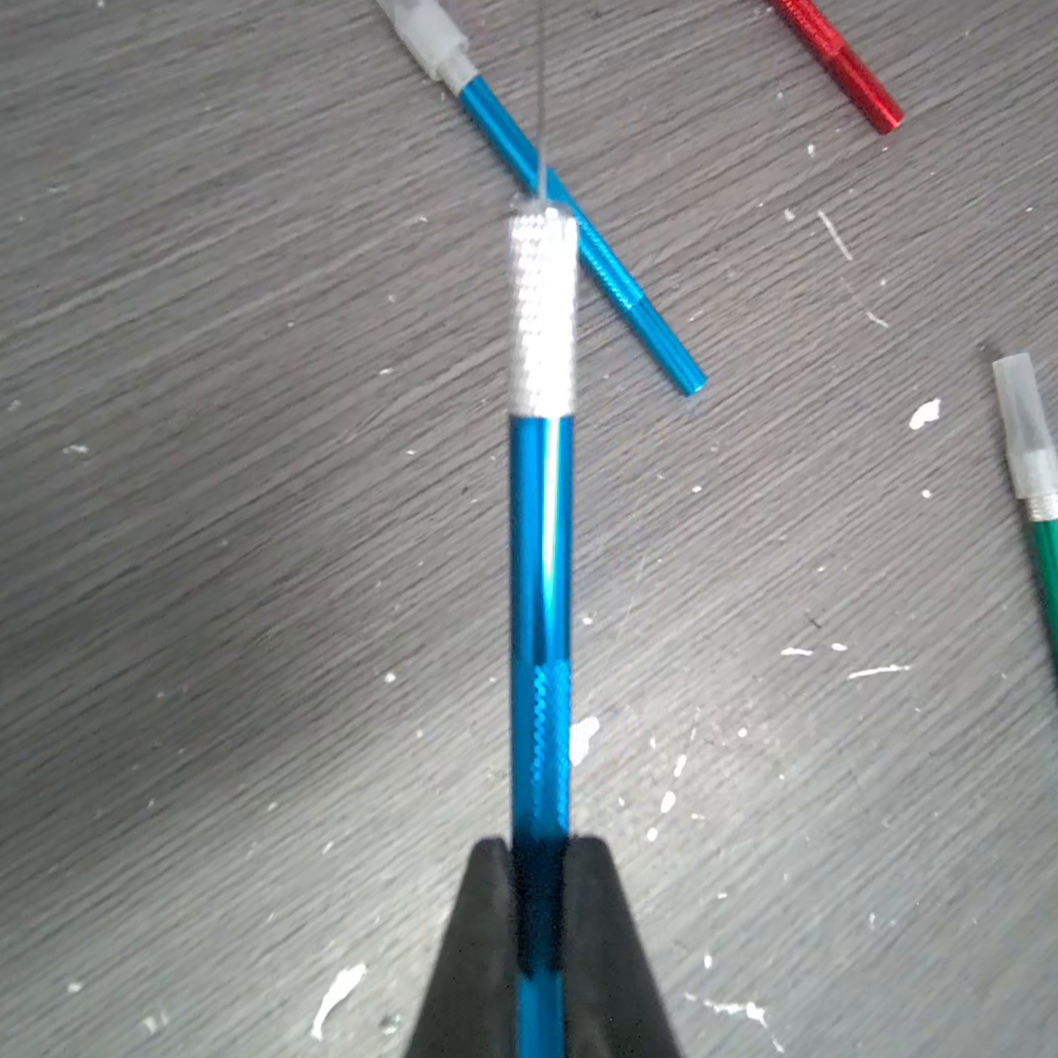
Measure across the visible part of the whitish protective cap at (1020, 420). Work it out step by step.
Real size ≈ 4.0 cm
Edges: (1003, 358), (1042, 495)
Size in the image = √((1042 − 1003)² + (495 − 358)²) = 142 px
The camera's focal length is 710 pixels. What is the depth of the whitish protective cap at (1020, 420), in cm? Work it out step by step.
Distance from the camera = focal length × real size ÷ size in the image = 710 × 4.0 ÷ 142 = 20.0 cm
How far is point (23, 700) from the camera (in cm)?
14.5
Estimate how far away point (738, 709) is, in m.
0.186
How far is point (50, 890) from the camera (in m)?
0.143
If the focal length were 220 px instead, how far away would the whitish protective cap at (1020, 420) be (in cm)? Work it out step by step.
Distance from the camera = focal length × real size ÷ size in the image = 220 × 4.0 ÷ 142 = 6.2 cm
